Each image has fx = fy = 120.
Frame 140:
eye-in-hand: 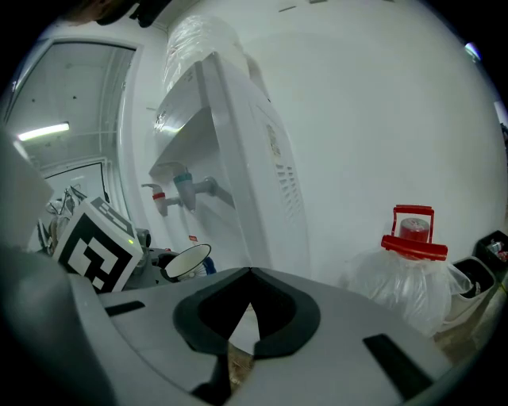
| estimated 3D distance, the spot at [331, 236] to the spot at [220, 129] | 39.0 centimeters |
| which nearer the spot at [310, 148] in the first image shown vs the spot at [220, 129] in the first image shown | The spot at [220, 129] in the first image shown |
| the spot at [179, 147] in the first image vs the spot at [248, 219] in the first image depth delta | 4.3 centimeters |
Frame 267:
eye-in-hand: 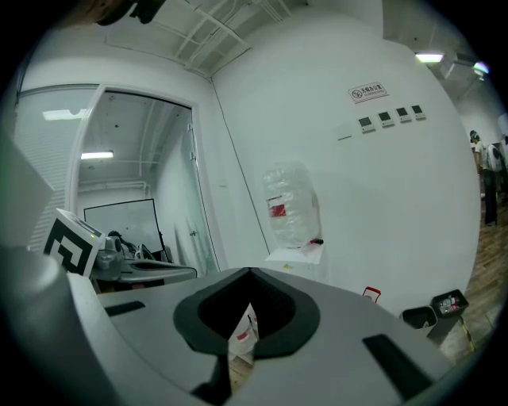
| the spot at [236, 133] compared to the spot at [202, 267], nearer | The spot at [236, 133] |
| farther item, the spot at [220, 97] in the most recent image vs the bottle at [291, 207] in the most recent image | The spot at [220, 97] in the most recent image |
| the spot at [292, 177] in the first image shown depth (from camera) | 27.7 centimeters |
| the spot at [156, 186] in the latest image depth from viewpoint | 331.5 centimeters |
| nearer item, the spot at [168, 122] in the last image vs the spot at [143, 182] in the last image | The spot at [168, 122] in the last image |
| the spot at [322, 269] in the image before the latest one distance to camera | 35.1 centimeters |
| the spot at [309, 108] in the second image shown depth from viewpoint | 61.8 centimeters |
